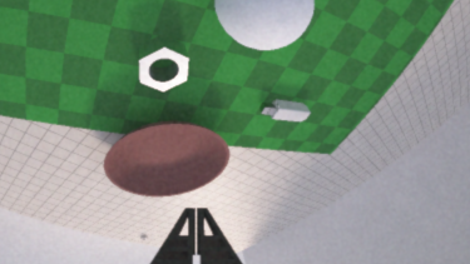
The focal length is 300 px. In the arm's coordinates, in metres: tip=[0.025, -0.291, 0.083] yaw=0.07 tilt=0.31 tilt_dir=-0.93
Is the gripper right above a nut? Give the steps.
Nut: pixel (166, 73)
Spot straight below the gripper: (168, 58)
Error right in the picture ≈ -0.003 m
Error up in the picture ≈ -0.007 m
Picture right, in the arm's axes = (cos(yaw), sin(yaw)) = (cos(0.07), sin(0.07)) = (0.998, 0.070)
Picture up, in the arm's axes = (-sin(yaw), cos(yaw)) = (-0.070, 0.998)
Move = error right · picture right + error up · picture up = -0.003 · (0.998, 0.070) + (-0.007) · (-0.070, 0.998) = (-0.003, -0.007) m
New position = tip + move = (0.025, -0.291) + (-0.003, -0.007) = (0.022, -0.298) m
Length of the move = √((-0.003)² + (-0.007)²) = 0.008 m
Lined up (within 0.02 m)? 0.008 < 0.02, so yes
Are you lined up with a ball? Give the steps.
Ball: pixel (263, 0)
Spot straight below the gripper: (168, 58)
Error right in the picture ≈ 0.044 m
Error up in the picture ≈ 0.067 m
Picture right, in the arm's axes = (cos(yaw), sin(yaw)) = (cos(0.07), sin(0.07)) = (0.998, 0.070)
Picture up, in the arm's axes = (-sin(yaw), cos(yaw)) = (-0.070, 0.998)
Move = error right · picture right + error up · picture up = 0.044 · (0.998, 0.070) + 0.067 · (-0.070, 0.998) = (0.039, 0.070) m
New position = tip + move = (0.025, -0.291) + (0.039, 0.070) = (0.064, -0.221) m
Length of the move = √(0.039² + 0.070²) = 0.080 m
Lined up (within 0.02 m)? 0.080 ≥ 0.02, so no
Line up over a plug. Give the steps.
Plug: pixel (286, 110)
Spot straight below the gripper: (168, 58)
Error right in the picture ≈ 0.098 m
Error up in the picture ≈ -0.059 m
Picture right, in the arm's axes = (cos(yaw), sin(yaw)) = (cos(0.07), sin(0.07)) = (0.998, 0.070)
Picture up, in the arm's axes = (-sin(yaw), cos(yaw)) = (-0.070, 0.998)
Move = error right · picture right + error up · picture up = 0.098 · (0.998, 0.070) + (-0.059) · (-0.070, 0.998) = (0.102, -0.052) m
New position = tip + move = (0.025, -0.291) + (0.102, -0.052) = (0.127, -0.343) m
Length of the move = √(0.102² + (-0.052)²) = 0.114 m
Lined up before moving (within 0.02 m)? 0.114 ≥ 0.02, so no
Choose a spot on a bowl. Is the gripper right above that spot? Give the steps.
Bowl: pixel (166, 159)
Spot straight below the gripper: (168, 58)
Error right in the picture ≈ -0.011 m
Error up in the picture ≈ -0.117 m
Picture right, in the arm's axes = (cos(yaw), sin(yaw)) = (cos(0.07), sin(0.07)) = (0.998, 0.070)
Picture up, in the arm's axes = (-sin(yaw), cos(yaw)) = (-0.070, 0.998)
Move = error right · picture right + error up · picture up = -0.011 · (0.998, 0.070) + (-0.117) · (-0.070, 0.998) = (-0.003, -0.118) m
New position = tip + move = (0.025, -0.291) + (-0.003, -0.118) = (0.022, -0.409) m
Length of the move = √((-0.003)² + (-0.118)²) = 0.118 m
Lined up (within 0.02 m)? 0.118 ≥ 0.02, so no
